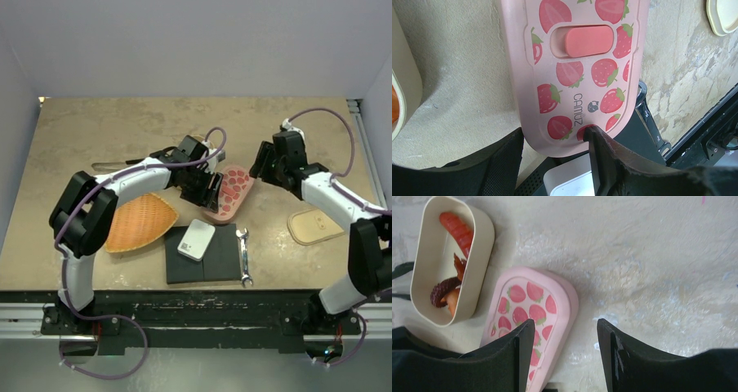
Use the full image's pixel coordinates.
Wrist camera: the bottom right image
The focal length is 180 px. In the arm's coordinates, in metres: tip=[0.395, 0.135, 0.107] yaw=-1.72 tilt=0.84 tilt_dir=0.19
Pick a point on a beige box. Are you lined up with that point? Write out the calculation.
Beige box: pixel (483, 245)
Spot straight below the gripper: (590, 313)
Offset right in the picture ≈ -0.145 m
Offset up in the picture ≈ 0.095 m
Picture right, in the arm's axes = (cos(yaw), sin(yaw)) = (cos(-1.72), sin(-1.72)) = (-0.149, -0.989)
Picture up, in the arm's axes = (-sin(yaw), cos(yaw)) = (0.989, -0.149)
Move = offset right × picture right + offset up × picture up = -0.145 × (-0.149, -0.989) + 0.095 × (0.989, -0.149) = (0.116, 0.129) m
Target = tip + move = (0.395, 0.135) + (0.116, 0.129) = (0.511, 0.264) m
Distance to move = √(0.116² + 0.129²) = 0.173 m
Lined up (within 0.02 m)? 0.173 ≥ 0.02, so no
